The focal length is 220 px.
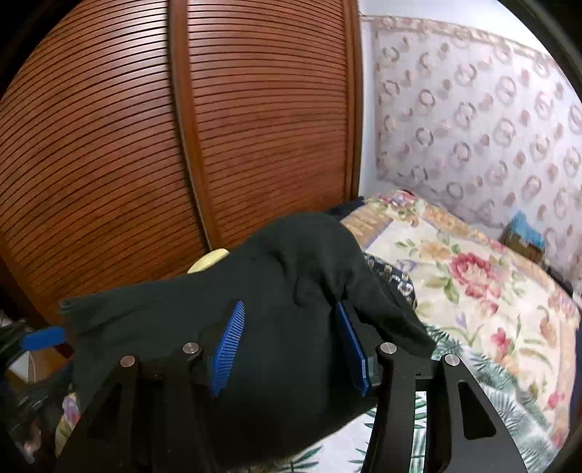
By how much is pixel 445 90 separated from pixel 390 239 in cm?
106.3

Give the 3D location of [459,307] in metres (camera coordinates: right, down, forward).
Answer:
(0.463, 0.158, 0.476)

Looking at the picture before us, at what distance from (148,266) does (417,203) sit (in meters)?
1.112

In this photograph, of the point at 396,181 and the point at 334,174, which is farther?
the point at 396,181

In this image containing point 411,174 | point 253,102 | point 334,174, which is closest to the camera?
point 253,102

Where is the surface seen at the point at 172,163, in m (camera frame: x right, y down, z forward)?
(-0.320, -0.236, 0.534)

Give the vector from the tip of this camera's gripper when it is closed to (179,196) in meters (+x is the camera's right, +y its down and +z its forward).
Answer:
(-0.322, -0.191, 0.467)

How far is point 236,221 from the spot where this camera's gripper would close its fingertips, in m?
0.681

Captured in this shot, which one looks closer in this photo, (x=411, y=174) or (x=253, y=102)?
(x=253, y=102)

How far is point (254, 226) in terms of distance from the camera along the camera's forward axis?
83.0 centimetres

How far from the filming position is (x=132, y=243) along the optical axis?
0.557 meters

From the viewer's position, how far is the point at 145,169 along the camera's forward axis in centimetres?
48.4

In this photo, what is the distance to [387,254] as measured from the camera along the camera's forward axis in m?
0.654

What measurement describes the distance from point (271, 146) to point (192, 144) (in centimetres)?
27.9

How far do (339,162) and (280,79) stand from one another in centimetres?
49.3

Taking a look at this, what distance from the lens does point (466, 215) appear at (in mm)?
1162

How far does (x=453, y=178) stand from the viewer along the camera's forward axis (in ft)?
3.686

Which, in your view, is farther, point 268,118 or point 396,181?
point 396,181

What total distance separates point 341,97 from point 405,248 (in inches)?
26.87

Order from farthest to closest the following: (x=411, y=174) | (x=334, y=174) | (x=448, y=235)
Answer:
(x=411, y=174) → (x=334, y=174) → (x=448, y=235)

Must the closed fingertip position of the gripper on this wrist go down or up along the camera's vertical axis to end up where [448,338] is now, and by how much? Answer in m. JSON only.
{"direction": "down", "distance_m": 0.174}

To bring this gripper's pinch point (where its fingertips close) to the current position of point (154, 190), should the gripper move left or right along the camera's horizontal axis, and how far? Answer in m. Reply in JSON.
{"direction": "left", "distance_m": 0.374}

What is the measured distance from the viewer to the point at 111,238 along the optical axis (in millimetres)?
501

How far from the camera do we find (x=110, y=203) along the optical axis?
1.501 ft

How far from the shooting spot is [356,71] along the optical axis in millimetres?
782

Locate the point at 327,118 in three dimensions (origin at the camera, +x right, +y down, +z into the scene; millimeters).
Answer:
(156, -542, 816)

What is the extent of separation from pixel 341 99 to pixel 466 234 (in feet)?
2.555
